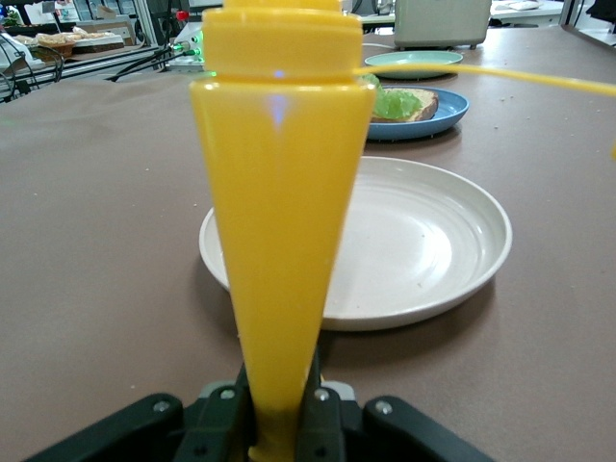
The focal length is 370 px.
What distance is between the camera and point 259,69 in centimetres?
6.0

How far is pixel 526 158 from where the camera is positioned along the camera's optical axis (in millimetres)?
368

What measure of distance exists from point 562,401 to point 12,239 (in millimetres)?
385

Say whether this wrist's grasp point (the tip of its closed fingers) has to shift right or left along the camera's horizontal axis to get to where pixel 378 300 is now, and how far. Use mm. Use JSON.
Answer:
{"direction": "right", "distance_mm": 48}

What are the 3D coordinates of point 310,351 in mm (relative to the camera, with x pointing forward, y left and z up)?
(99, 0, -32)

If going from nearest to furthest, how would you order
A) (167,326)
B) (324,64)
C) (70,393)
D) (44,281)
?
(324,64), (70,393), (167,326), (44,281)

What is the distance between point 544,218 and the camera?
0.907 feet

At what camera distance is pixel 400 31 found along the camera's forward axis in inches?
36.73

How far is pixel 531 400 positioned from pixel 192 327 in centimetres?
16.8

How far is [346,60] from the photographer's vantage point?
62mm

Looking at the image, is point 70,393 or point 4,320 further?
point 4,320

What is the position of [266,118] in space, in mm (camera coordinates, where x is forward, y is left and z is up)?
(62, 7, 19)

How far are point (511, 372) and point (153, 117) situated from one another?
0.607 metres

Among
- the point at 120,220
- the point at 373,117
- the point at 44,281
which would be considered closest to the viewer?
the point at 44,281

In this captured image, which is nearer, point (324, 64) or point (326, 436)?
point (324, 64)

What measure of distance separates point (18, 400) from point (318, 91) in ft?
0.675

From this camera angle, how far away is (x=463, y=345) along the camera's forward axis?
7.20 inches

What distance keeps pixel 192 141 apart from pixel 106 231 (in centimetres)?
22.1

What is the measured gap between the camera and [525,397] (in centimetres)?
15.8

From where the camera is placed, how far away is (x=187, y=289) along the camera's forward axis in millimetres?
235

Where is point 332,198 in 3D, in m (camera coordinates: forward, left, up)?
(0.071, -0.004, 0.006)

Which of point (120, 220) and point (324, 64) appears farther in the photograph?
point (120, 220)

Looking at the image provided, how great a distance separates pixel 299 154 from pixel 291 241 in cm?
1.8

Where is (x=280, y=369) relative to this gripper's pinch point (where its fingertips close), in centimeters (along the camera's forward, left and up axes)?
(-6.4, -0.3, 2.3)

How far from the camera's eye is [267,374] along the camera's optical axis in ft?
0.330

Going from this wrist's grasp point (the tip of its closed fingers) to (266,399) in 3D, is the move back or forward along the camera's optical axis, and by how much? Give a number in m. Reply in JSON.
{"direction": "back", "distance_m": 0.055}

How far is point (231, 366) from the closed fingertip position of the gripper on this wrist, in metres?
0.034
